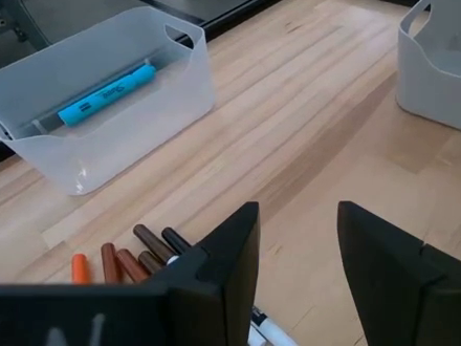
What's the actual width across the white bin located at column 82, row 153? 183 mm
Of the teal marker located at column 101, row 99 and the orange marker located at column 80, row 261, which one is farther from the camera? The teal marker
